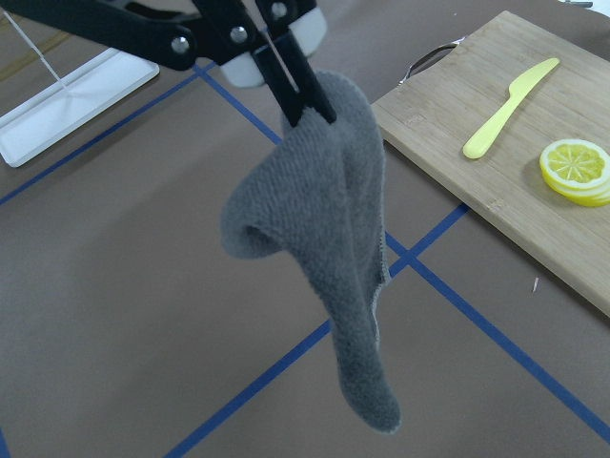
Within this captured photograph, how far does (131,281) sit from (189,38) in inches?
13.73

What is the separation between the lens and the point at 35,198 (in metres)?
0.55

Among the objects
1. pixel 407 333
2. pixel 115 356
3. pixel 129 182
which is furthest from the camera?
pixel 129 182

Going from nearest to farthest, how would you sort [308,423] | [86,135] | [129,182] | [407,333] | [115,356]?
[308,423] → [407,333] → [115,356] → [129,182] → [86,135]

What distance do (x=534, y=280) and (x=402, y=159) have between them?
17.9cm

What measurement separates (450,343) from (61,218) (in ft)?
1.48

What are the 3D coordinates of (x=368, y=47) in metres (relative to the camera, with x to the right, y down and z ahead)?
(0.082, -0.239, 0.583)

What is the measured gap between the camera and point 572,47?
0.50 m

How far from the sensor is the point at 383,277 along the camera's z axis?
0.905 feet

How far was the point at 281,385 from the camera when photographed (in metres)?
0.38

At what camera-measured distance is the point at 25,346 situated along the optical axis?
0.44 metres

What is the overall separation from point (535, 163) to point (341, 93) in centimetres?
31.0

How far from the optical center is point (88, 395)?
1.331 ft

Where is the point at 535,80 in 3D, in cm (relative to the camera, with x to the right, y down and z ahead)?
(25.0, -16.0, 48.0)

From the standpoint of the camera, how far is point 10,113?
2.085 feet

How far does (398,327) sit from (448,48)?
36.8 cm

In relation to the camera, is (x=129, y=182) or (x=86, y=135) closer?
(x=129, y=182)

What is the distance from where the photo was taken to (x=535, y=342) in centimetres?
36.4

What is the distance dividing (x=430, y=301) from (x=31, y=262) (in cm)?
43.3

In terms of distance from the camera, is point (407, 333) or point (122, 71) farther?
point (122, 71)

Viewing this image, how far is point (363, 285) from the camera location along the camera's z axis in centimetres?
23.8

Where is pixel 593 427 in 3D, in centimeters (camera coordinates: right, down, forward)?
(21.4, 14.9, 32.6)

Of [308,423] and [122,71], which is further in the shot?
[122,71]
